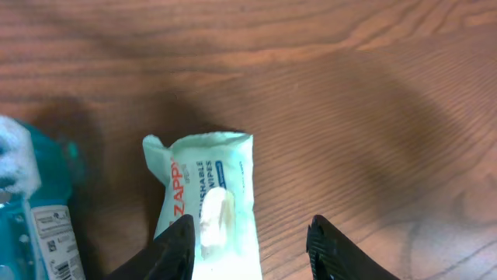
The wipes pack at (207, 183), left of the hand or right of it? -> Left.
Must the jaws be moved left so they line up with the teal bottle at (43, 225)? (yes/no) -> Yes.
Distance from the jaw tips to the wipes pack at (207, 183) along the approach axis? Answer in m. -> 0.046m.
